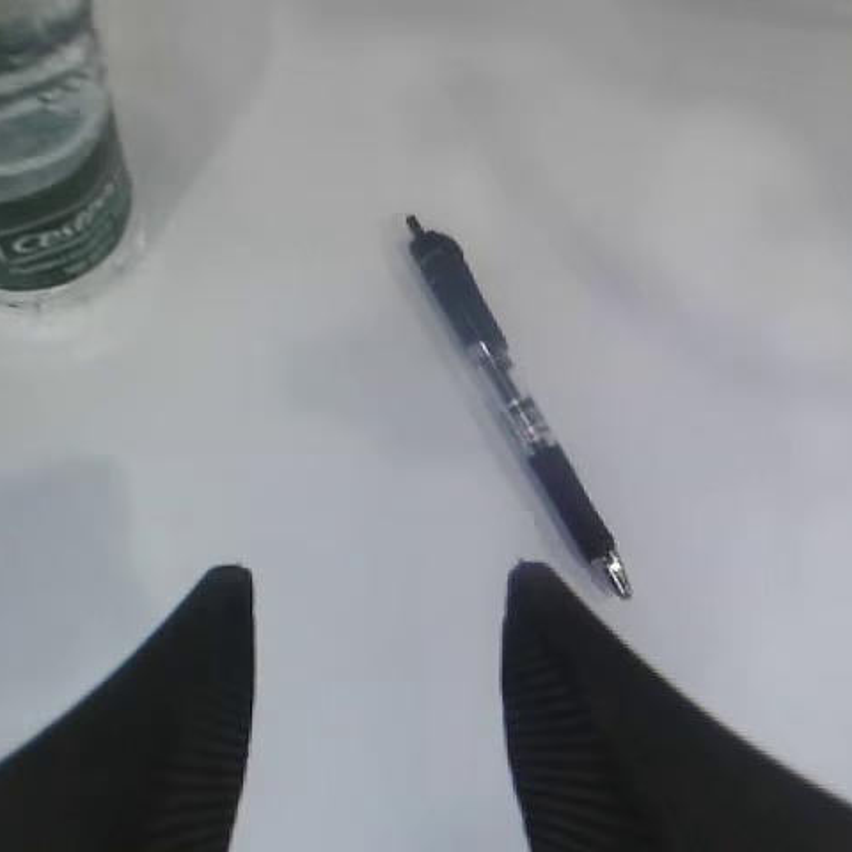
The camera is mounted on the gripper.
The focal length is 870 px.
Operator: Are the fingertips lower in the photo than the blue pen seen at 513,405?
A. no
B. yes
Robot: B
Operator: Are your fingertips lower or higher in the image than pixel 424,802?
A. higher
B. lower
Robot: A
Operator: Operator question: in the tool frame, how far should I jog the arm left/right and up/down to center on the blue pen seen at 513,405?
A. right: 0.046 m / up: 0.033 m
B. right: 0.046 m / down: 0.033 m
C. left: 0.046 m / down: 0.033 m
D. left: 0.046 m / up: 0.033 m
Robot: B
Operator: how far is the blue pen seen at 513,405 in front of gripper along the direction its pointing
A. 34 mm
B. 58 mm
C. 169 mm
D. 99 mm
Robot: C
